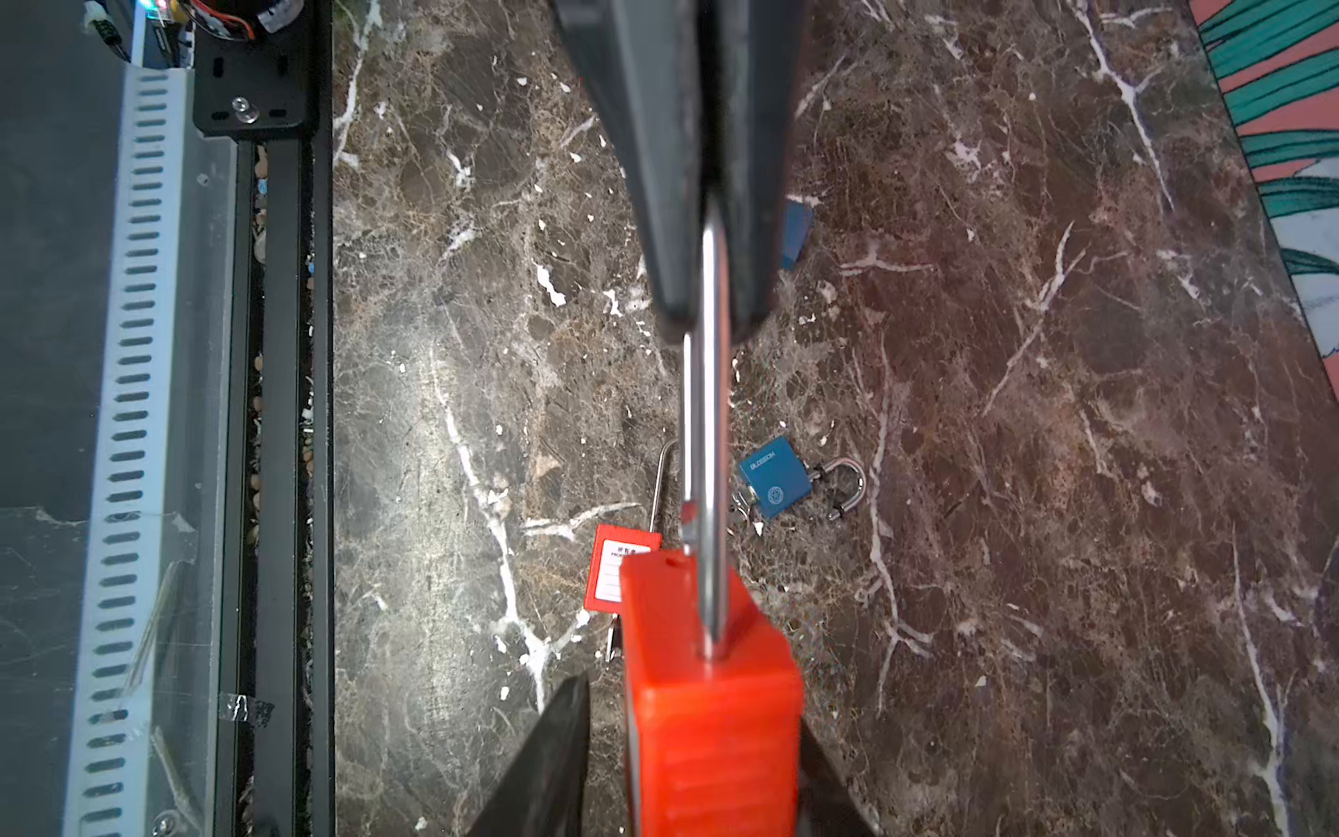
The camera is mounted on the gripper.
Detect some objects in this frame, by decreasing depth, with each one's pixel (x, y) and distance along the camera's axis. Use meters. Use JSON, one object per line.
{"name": "blue padlock", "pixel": [776, 476], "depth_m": 0.292}
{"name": "black metal rail", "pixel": [276, 636], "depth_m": 0.267}
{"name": "perforated metal strip", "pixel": [110, 750], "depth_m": 0.248}

